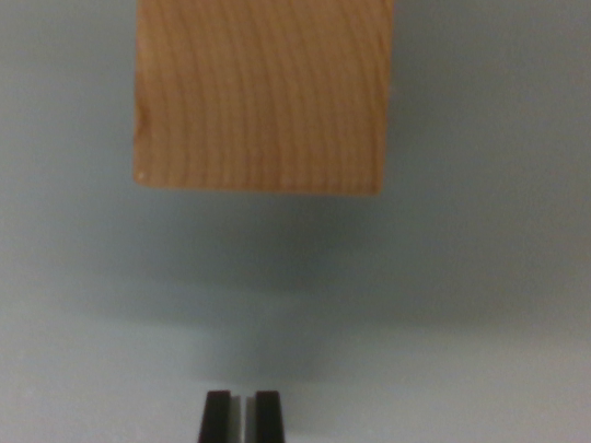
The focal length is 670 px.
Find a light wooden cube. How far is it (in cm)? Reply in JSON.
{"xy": [264, 62], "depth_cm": 11.5}
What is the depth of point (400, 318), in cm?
16.0
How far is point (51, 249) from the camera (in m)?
0.16
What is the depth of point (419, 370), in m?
0.16
